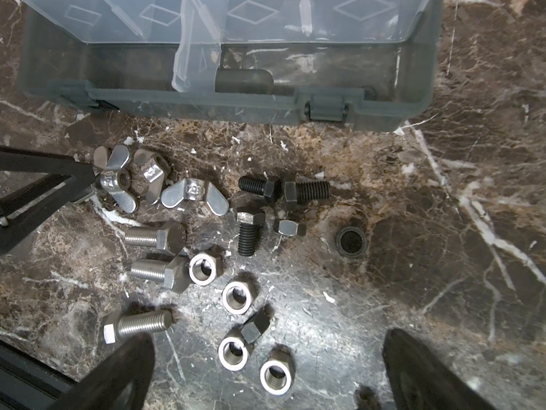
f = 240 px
Query: Say the depth of the surface at (355, 173). Measure in cm. Answer in a sentence.
Result: The z-distance from the camera to the surface at (355, 173) is 18.3 cm.
Query: Farther one, the surface at (101, 225) or the surface at (370, 381)? Answer in a sentence.
Result: Between the surface at (370, 381) and the surface at (101, 225), the one that lies farther from the camera is the surface at (101, 225).
Query: I'd like the distance from the camera to the surface at (387, 22). Measure in cm. Answer in a sentence.
Result: From the lens, the surface at (387, 22) is about 16.1 cm away.
Query: Is the surface at (223, 162) or the surface at (383, 202) the nearer one? Answer in a sentence.
Result: When the surface at (223, 162) and the surface at (383, 202) are compared by distance to the camera, the closer is the surface at (383, 202).
Query: i need the depth for the surface at (499, 330)
Measure in cm. Answer in a sentence.
Result: The surface at (499, 330) appears at a camera distance of 16.0 cm.
Query: What is the direct line distance between the surface at (370, 381) and the surface at (223, 162)? Measure in cm. Answer in a sentence.
Result: The segment joining the surface at (370, 381) and the surface at (223, 162) has a length of 19.1 cm.
